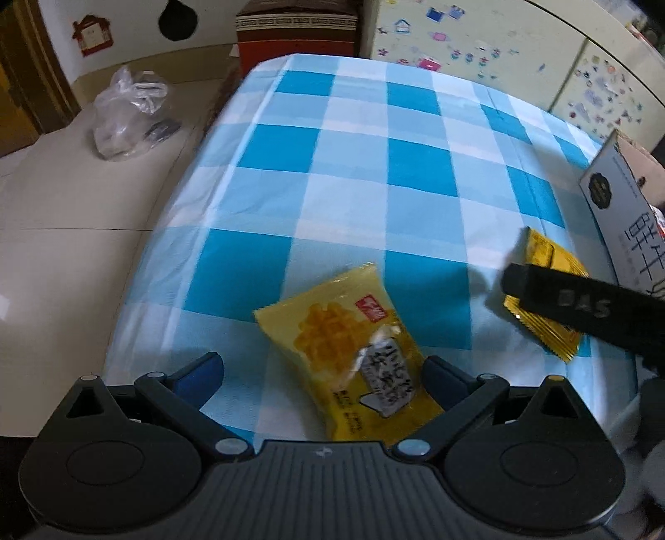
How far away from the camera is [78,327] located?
43.0cm

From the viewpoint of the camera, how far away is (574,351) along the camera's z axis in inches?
5.77

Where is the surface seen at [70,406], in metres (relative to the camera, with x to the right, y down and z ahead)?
(-0.074, 0.035, 0.062)

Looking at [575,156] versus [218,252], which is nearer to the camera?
[218,252]

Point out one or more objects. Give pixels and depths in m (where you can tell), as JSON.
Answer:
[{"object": "waffle packet", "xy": [353, 353], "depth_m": 0.142}, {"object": "clear plastic bag", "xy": [129, 112]}]

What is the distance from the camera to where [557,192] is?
22.0cm

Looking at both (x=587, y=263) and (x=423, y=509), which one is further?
(x=587, y=263)

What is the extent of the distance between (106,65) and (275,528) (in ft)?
3.926

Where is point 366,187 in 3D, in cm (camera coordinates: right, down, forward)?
(3.0, -6.7, 20.3)

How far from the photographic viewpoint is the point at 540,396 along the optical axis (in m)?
0.071

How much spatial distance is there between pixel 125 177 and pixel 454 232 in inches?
27.13

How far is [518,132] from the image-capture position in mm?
256

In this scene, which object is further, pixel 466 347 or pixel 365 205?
pixel 365 205

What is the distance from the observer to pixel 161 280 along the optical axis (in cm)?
16.8

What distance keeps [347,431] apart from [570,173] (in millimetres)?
335

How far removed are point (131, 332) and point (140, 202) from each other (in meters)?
0.505

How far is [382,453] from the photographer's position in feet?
0.192

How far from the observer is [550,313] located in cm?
10.4
